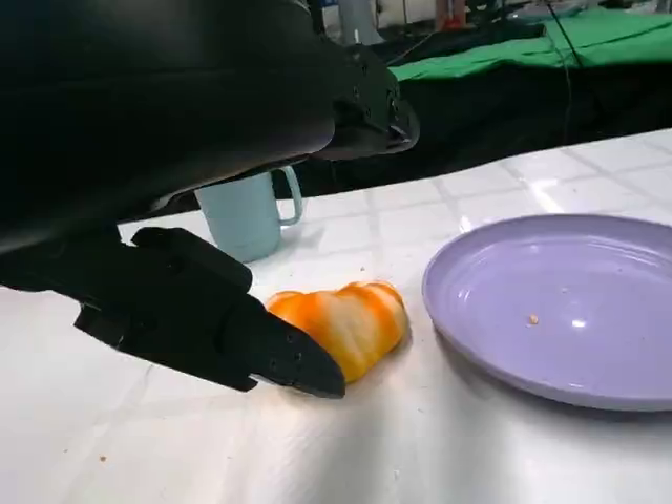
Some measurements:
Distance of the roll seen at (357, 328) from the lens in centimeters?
Looks like 24.7 cm.
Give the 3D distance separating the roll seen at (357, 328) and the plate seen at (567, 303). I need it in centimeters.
They're about 14.6 cm apart.
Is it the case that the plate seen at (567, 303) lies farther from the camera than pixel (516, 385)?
Yep.
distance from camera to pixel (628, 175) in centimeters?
44.9 cm, roughly.
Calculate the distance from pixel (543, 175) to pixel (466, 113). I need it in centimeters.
~31.2 cm
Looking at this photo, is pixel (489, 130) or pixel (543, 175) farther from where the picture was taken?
I think pixel (489, 130).
